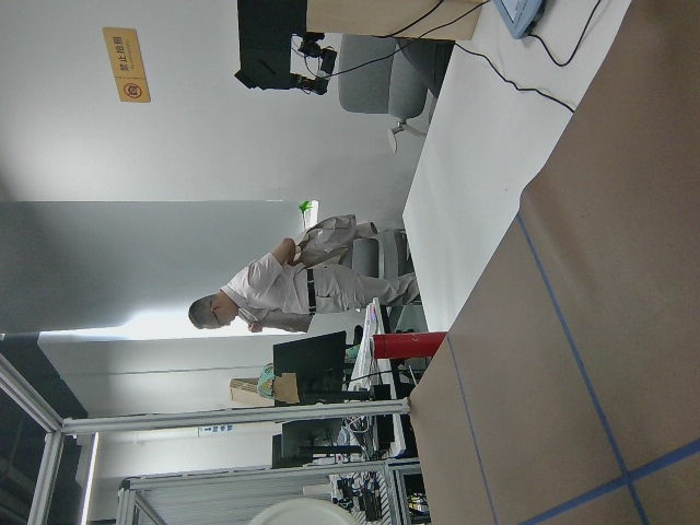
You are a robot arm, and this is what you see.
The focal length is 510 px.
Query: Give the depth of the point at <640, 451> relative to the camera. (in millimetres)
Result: roughly 546 millimetres
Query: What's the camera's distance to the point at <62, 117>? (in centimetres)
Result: roughly 274.5 centimetres
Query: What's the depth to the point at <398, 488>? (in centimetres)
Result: roughly 186.6 centimetres
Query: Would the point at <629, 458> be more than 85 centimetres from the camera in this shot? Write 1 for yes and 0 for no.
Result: 0
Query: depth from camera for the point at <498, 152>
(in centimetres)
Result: roughly 109.0 centimetres
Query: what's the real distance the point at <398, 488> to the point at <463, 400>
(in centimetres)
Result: roughly 99.5 centimetres
